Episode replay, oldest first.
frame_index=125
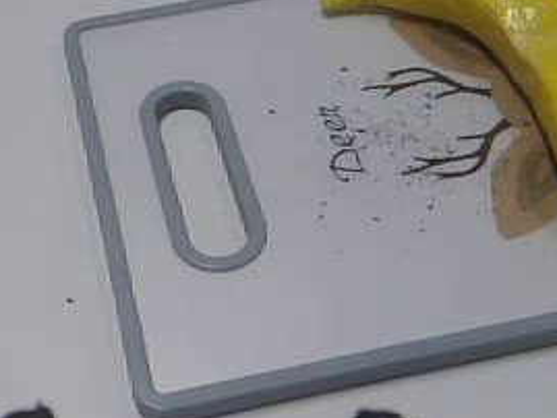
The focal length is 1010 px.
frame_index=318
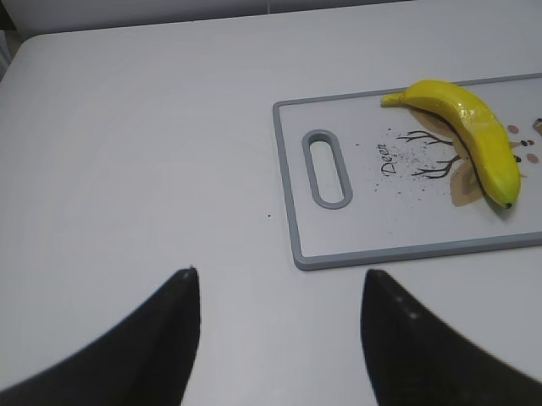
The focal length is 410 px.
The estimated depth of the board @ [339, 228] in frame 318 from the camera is 39 centimeters.
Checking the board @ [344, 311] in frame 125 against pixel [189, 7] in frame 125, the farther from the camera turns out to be pixel [189, 7] in frame 125.
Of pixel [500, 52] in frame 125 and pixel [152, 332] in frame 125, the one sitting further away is pixel [500, 52] in frame 125.
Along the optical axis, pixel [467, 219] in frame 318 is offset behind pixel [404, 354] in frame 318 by 30 centimeters.
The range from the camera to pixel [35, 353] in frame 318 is 34 centimeters.
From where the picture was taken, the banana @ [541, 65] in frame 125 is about 45 centimeters away.
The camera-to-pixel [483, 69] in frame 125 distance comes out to 49 centimeters.
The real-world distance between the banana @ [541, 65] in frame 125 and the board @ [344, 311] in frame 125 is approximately 14 centimeters.
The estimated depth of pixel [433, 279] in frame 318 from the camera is 36 centimeters.
